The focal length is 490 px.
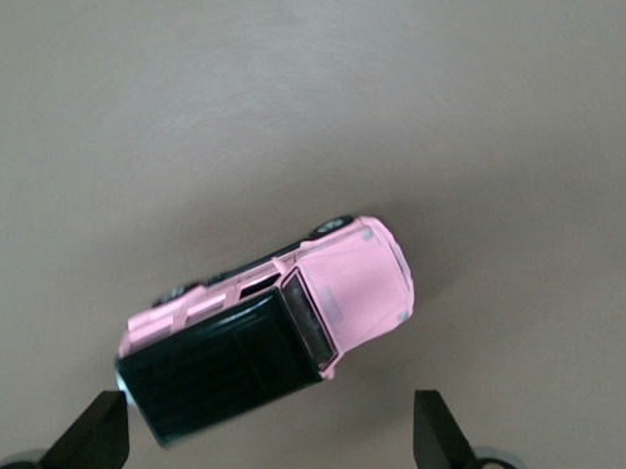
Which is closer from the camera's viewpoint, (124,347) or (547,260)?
(124,347)

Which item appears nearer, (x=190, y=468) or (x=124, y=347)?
(x=124, y=347)

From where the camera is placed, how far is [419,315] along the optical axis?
23.5 centimetres

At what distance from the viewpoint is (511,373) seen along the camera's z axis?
0.243 meters

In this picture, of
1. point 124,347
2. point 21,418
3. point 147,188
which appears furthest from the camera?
point 21,418

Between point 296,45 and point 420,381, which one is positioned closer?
point 296,45

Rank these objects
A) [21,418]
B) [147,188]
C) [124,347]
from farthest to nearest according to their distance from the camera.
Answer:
[21,418], [147,188], [124,347]

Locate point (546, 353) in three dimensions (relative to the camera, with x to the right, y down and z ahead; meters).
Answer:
(0.114, 0.058, 0.241)

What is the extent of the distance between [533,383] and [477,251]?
0.246 feet

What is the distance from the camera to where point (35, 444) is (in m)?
0.240

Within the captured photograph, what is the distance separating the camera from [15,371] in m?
0.232

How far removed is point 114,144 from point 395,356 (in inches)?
6.45

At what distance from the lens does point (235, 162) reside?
215 mm

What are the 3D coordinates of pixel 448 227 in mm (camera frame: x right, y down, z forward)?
(62, -3, 226)

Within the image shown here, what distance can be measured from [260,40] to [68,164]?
0.101m

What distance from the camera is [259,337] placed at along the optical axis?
18.2 cm

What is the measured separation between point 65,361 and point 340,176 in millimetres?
158

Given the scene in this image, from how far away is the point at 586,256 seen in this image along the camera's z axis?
0.232m

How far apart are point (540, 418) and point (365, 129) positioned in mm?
169

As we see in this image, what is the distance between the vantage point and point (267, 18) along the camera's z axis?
203 mm

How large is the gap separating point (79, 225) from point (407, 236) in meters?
0.150

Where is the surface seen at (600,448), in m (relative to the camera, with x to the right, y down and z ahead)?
(0.147, 0.109, 0.254)

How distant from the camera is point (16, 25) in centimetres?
19.9
